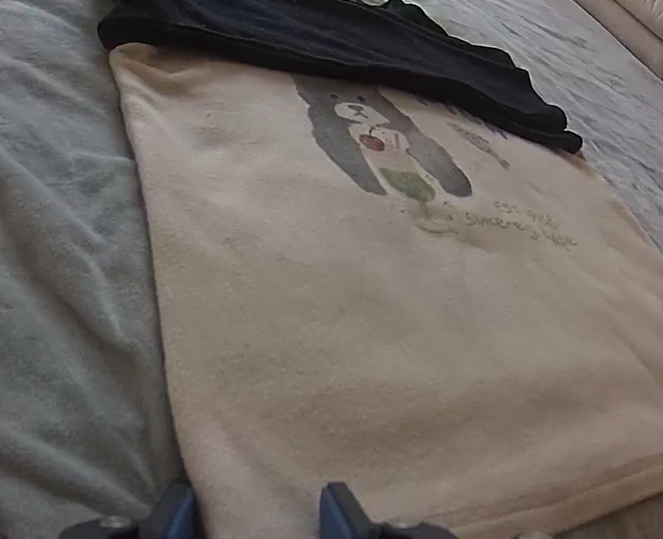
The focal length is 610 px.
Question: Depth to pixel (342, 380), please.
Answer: roughly 0.198 metres

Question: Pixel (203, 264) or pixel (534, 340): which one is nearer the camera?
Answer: pixel (203, 264)

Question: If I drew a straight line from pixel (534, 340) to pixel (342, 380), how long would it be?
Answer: roughly 0.114 metres

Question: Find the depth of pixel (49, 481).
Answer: roughly 0.128 metres

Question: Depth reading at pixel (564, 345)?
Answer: roughly 0.276 metres

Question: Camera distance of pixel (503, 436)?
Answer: roughly 0.216 metres

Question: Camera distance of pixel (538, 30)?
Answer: roughly 0.830 metres

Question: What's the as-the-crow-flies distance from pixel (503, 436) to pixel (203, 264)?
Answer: roughly 0.126 metres

